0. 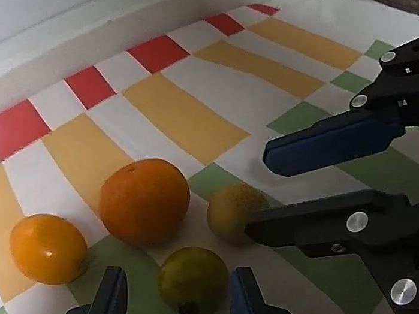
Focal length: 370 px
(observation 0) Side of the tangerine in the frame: left.
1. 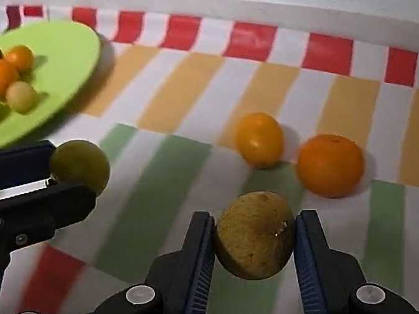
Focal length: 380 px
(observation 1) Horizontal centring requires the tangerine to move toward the left.
